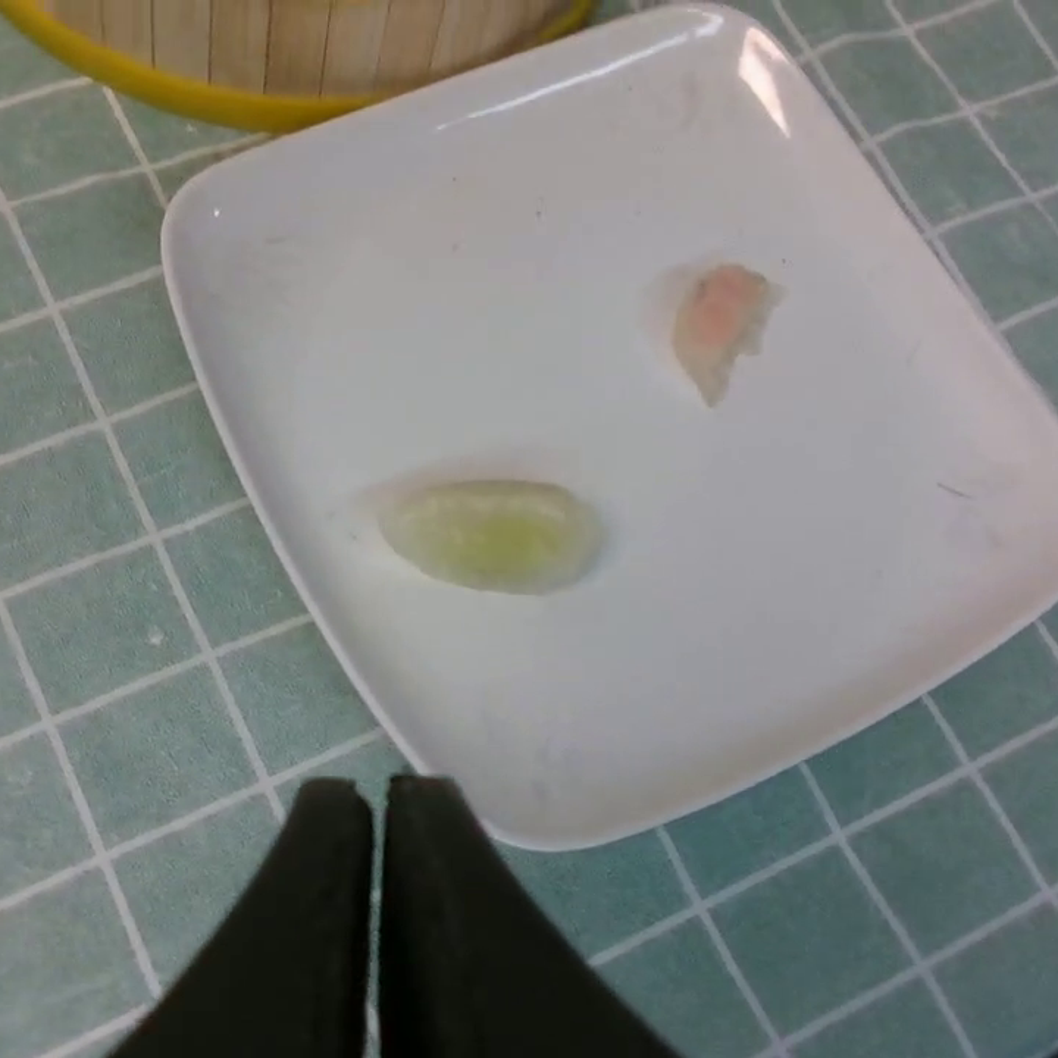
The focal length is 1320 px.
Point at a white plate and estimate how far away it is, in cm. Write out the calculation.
Location: (422, 254)
Edge pixels: (441, 84), (819, 750)
Span in the image = √((819 − 441)² + (750 − 84)²) = 766 px
Actual span ≈ 23.9 cm
Distance = focal length × actual span ÷ span in the image = 1320 × 23.9 ÷ 766 = 41.2 cm
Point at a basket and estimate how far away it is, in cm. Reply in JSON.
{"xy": [252, 63], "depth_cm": 41.7}
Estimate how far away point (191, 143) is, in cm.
43.7
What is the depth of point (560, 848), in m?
0.344
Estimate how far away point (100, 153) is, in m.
0.430
